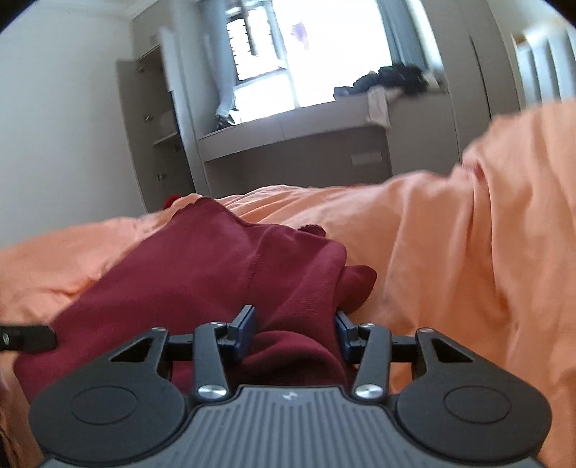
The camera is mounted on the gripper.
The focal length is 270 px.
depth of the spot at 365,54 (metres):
1.82
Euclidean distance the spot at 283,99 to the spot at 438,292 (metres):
2.48
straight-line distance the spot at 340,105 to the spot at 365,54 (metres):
0.93
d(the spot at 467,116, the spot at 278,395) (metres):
1.84
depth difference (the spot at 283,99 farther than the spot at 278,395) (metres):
2.15
